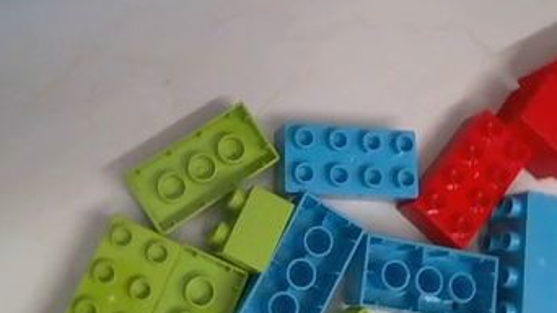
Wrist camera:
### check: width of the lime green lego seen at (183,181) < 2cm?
no

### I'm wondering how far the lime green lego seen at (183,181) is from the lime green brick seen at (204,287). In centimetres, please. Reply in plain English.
Close to 4.6cm.

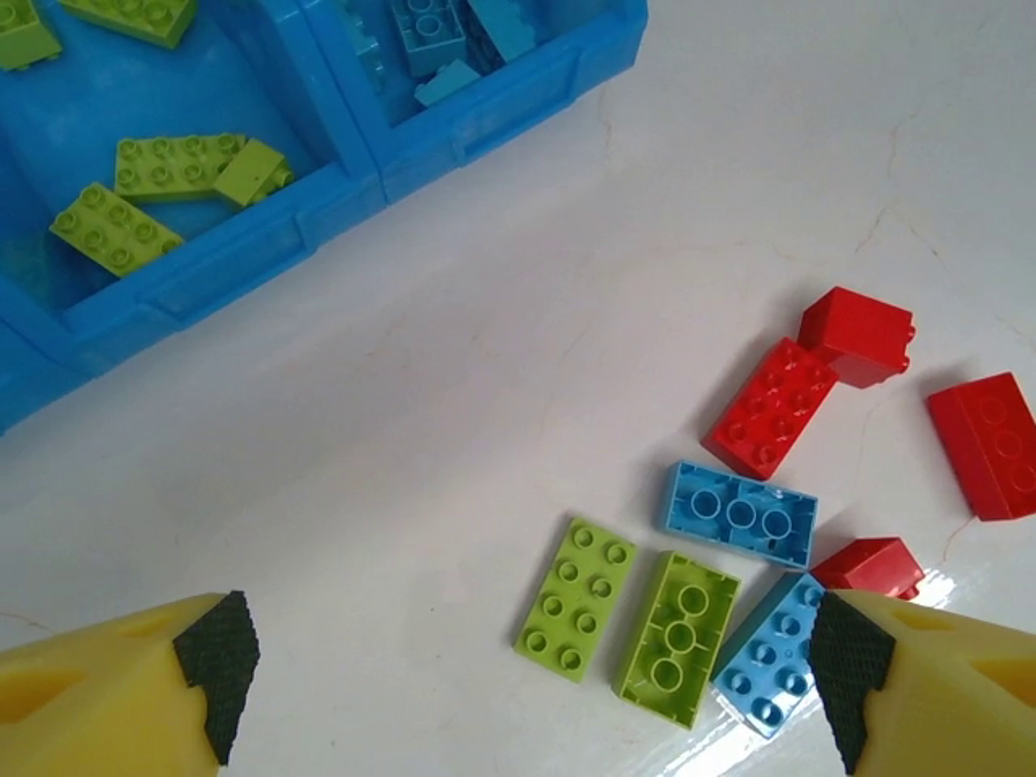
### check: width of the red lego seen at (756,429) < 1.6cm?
no

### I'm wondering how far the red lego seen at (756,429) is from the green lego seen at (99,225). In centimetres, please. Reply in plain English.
Close to 32.1cm.

